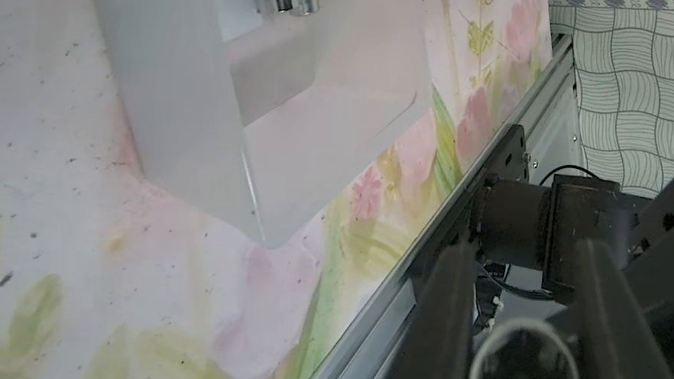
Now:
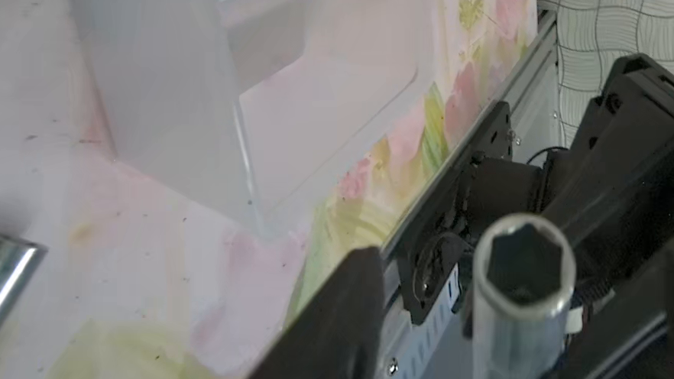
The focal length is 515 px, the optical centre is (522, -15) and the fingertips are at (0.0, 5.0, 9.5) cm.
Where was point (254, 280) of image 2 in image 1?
[272, 295]
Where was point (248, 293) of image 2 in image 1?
[266, 307]
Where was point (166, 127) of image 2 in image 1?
[184, 150]
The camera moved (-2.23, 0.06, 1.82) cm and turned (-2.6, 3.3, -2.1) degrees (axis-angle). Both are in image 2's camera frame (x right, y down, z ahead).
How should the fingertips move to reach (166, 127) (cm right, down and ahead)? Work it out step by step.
In image 1: (184, 150)
Lens distortion: small
Without the rotation = (184, 150) rotated by (2.6, -3.3, 2.1) degrees = (139, 117)
Parallax in x = 139 - 166 = -27 px
Pixels from centre = 139 - 522 = -383 px
Depth = (focal length × move right - pixels from centre × move ahead) / parallax = (515 × (-2.23) - (-383) × 1.82) / (-27) = (-1148.45 - (-697.06)) / (-27) = -451.39 / (-27) = 16.7 cm
Right of the camera ≈ -11.5 cm
Down from the camera ≈ 4.4 cm
Offset = (right, down, depth) - fingertips = (-11.5, 4.4, 16.7) - (0.0, 5.0, 9.5) = (-11.5, -0.6, 7.2) cm
Would the fingertips close on that exact spot? no
